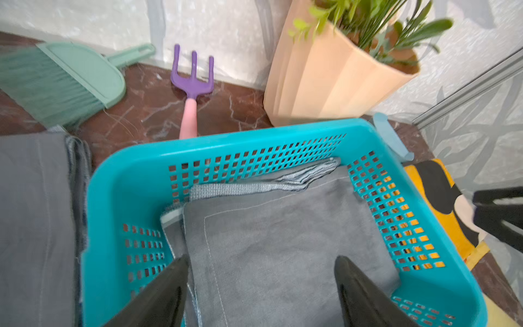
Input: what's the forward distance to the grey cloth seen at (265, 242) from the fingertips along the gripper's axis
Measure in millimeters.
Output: 101
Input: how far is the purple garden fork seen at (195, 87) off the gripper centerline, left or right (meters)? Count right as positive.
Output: -0.11
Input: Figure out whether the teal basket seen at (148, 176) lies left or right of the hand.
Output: left
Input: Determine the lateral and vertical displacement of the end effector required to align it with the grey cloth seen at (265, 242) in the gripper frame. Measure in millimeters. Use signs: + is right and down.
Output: 7, 100
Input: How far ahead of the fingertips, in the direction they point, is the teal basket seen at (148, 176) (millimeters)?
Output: 69
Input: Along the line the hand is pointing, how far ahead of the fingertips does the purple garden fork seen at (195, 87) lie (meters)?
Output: 0.27
